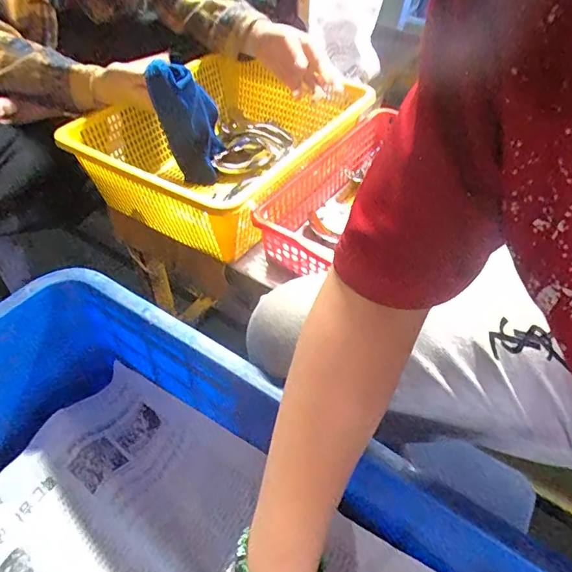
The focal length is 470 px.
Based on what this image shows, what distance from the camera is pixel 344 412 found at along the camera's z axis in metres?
0.285

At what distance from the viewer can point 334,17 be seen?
4.062ft

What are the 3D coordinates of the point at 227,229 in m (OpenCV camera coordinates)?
(-0.071, -0.070, 0.578)

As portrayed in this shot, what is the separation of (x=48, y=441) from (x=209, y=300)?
60.0 centimetres

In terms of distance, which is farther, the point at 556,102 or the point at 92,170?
the point at 92,170

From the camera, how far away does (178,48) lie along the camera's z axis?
88.4 cm

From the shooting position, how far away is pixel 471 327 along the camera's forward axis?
1.232 ft

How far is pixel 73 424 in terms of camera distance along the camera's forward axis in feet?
1.570

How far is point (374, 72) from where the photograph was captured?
4.480 feet

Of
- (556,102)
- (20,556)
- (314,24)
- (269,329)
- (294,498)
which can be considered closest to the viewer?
(556,102)

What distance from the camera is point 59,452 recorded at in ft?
1.504

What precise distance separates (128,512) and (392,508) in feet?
0.788

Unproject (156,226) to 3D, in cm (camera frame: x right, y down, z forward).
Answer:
(-18.2, -8.5, 66.4)

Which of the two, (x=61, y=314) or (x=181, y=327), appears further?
(x=61, y=314)

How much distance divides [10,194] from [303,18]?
64.1 centimetres

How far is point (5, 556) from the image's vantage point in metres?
0.420

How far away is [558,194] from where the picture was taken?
0.211 meters

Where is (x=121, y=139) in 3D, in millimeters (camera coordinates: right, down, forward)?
(-250, -224, 717)

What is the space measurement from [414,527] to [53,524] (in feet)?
1.059

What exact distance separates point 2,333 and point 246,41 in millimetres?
586

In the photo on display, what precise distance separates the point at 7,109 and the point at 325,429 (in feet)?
2.097

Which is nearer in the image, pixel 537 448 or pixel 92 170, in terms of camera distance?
pixel 537 448

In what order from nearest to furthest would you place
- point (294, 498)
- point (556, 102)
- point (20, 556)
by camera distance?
point (556, 102) → point (294, 498) → point (20, 556)
